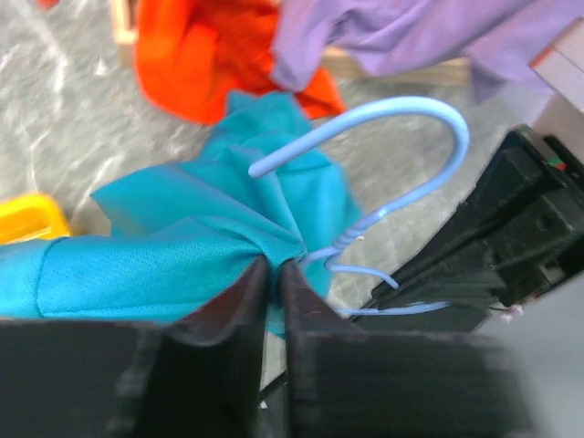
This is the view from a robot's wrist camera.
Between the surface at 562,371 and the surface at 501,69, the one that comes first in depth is the surface at 501,69.
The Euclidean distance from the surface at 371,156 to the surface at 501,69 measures 21 cm.
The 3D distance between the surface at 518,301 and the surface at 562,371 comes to 49 cm.
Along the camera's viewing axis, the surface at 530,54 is 32 cm out.
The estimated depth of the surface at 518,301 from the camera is 22 cm.
